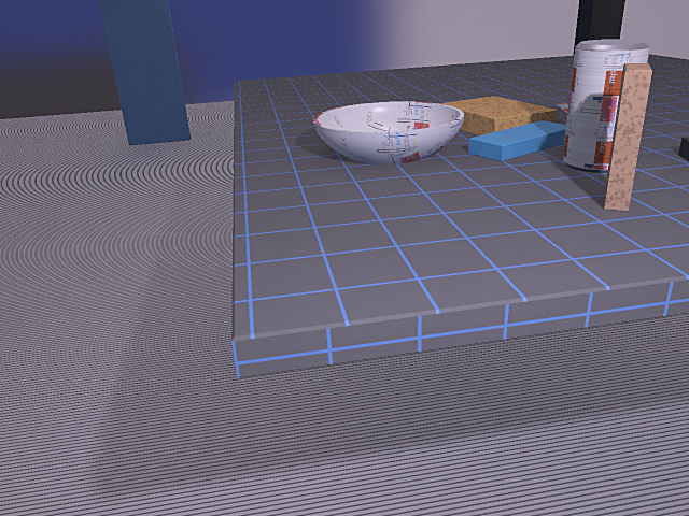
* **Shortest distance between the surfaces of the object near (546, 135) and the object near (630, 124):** 136 millimeters
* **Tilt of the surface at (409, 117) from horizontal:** 55°
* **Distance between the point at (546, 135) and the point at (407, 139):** 181 millimeters
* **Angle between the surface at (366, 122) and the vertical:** 38°
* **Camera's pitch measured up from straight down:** 65°
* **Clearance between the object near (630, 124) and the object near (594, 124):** 64 millimeters
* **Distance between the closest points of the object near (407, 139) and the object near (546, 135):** 16 millimeters
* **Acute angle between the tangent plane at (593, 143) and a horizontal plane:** 90°
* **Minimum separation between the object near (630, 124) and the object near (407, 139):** 170 millimeters
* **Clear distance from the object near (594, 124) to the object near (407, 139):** 109 millimeters
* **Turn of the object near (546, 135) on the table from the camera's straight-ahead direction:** 57°
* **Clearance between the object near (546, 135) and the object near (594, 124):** 42 millimeters
